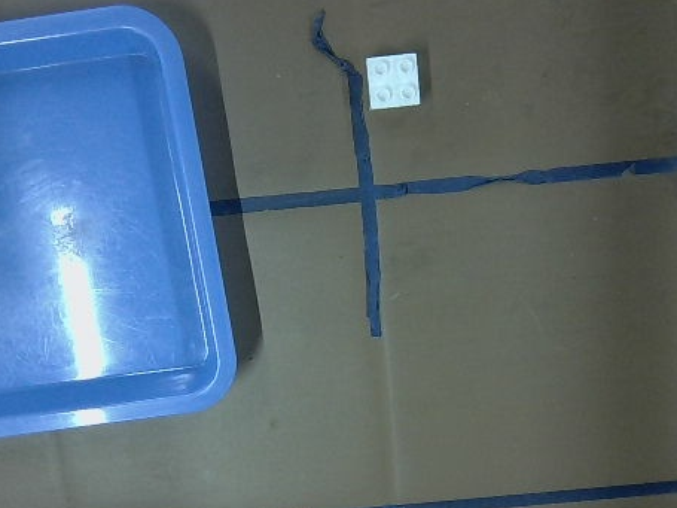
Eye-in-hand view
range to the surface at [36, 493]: 516 mm
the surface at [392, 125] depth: 462 mm
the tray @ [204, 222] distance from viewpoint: 443 mm
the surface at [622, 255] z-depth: 474 mm
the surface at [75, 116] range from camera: 465 mm
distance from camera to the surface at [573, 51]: 451 mm
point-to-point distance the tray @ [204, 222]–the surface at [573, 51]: 265 mm
